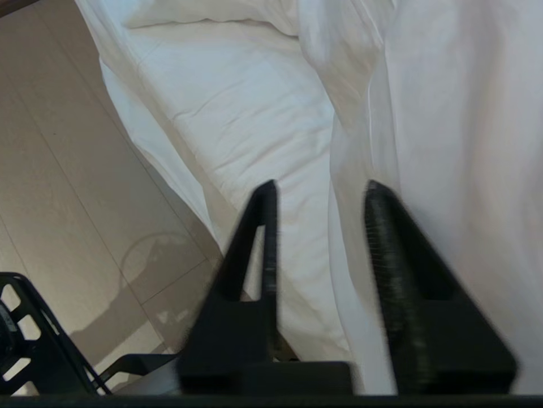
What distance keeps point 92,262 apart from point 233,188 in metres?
0.762

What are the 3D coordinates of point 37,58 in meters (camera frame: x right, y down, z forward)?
(-0.826, -0.514, 1.339)

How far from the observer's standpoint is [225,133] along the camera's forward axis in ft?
1.512

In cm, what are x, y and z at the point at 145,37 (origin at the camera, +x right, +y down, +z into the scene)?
(-18.1, -23.9, 53.8)

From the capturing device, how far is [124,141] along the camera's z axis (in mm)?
1163

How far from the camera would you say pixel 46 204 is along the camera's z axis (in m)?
1.124

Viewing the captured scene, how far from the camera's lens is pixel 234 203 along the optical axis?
448 millimetres

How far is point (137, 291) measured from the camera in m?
0.989

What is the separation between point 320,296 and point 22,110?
1309mm

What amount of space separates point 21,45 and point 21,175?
0.539 meters

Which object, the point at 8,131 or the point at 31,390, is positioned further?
the point at 8,131

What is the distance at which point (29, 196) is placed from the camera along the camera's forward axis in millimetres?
1142

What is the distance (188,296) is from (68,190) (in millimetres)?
508

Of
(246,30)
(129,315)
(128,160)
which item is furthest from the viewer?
(128,160)

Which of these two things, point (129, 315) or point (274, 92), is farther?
point (129, 315)

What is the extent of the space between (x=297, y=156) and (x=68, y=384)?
0.363 meters

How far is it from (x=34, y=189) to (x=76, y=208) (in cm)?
16.2

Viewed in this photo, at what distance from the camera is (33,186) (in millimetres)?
1154

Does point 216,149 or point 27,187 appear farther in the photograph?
point 27,187

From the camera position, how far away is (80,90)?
1259 millimetres

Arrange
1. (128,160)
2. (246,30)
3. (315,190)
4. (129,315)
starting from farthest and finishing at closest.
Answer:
(128,160) → (129,315) → (246,30) → (315,190)

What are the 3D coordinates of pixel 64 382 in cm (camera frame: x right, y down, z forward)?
(-22.9, 19.9, 41.8)

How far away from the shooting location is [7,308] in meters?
0.454
